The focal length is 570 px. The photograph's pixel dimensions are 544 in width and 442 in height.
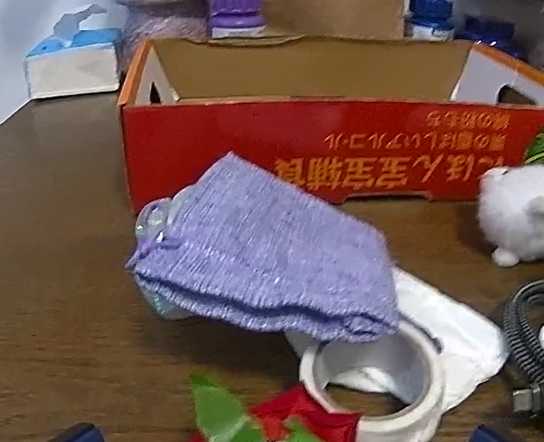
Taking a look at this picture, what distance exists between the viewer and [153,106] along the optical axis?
0.314m

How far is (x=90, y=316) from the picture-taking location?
0.859 feet

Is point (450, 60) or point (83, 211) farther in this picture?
point (450, 60)

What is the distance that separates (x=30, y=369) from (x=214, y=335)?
0.277ft

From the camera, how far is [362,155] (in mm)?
346

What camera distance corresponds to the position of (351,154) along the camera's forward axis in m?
0.344

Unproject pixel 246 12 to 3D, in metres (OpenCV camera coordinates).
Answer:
(-0.029, -0.230, 0.600)

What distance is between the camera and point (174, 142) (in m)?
0.327

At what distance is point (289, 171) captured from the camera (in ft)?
1.132

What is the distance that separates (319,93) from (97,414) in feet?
1.379

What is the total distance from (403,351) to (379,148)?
171 millimetres

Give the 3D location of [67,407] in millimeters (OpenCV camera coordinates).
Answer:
(-82, 73, 210)

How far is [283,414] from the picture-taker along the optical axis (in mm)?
158

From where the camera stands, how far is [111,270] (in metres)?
0.298

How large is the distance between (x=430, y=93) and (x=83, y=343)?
452 millimetres

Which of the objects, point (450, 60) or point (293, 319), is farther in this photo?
point (450, 60)

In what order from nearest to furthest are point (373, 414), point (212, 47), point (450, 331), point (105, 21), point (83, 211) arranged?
point (373, 414) < point (450, 331) < point (83, 211) < point (212, 47) < point (105, 21)

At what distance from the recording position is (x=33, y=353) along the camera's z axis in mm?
238

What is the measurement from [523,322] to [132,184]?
23.0cm

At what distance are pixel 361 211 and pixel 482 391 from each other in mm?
161

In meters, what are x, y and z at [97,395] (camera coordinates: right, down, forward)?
(-0.071, 0.069, 0.216)

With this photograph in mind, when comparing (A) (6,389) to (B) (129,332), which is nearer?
(A) (6,389)

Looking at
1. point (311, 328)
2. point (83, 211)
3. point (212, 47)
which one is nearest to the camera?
point (311, 328)
